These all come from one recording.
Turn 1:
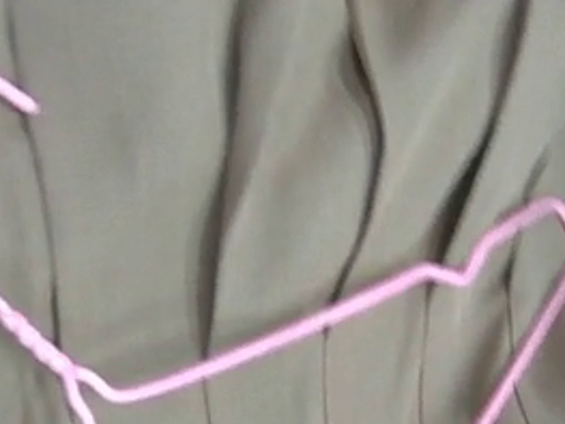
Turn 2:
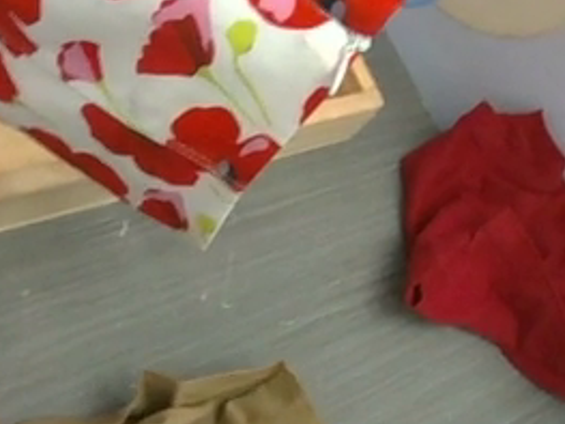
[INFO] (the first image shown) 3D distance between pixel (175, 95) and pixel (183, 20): 2 centimetres
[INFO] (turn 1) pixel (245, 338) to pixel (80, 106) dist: 10 centimetres
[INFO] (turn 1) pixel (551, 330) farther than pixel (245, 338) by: 8 centimetres
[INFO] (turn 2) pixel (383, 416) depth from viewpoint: 65 centimetres
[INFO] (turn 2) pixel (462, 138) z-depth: 73 centimetres
